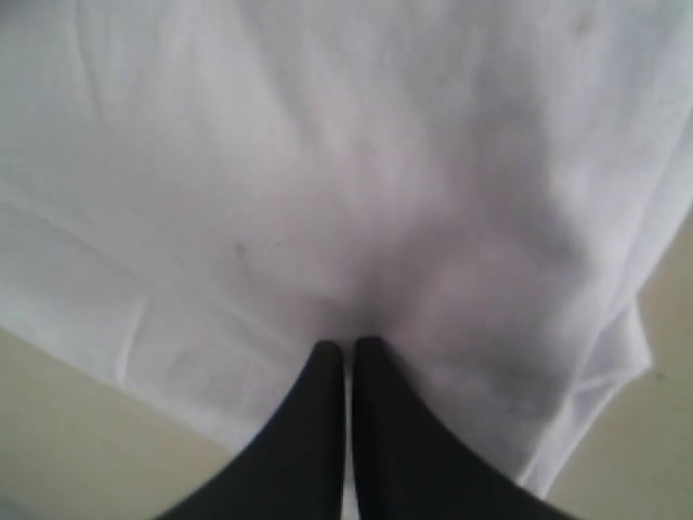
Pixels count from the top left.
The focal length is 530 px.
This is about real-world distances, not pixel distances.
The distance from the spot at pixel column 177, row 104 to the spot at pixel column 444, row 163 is 6.8 centimetres.
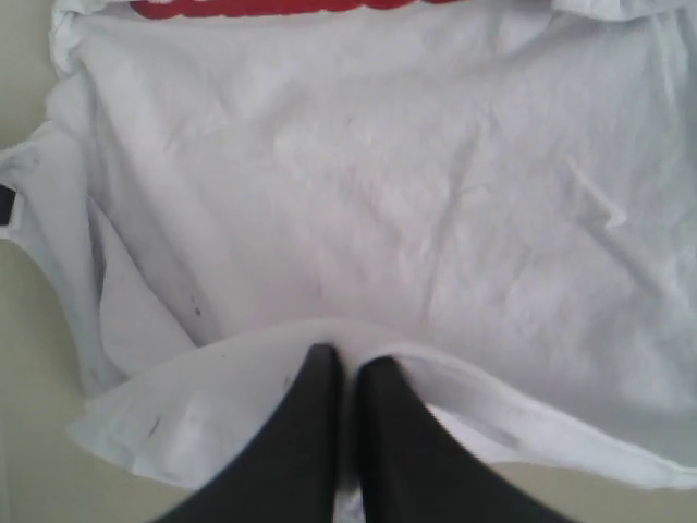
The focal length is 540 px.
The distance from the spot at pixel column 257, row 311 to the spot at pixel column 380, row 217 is 8.7 centimetres.
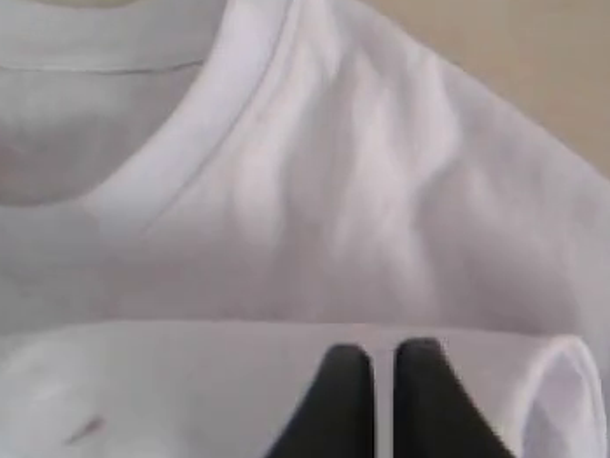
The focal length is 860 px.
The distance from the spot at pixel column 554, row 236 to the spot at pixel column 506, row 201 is 1.4 centimetres.
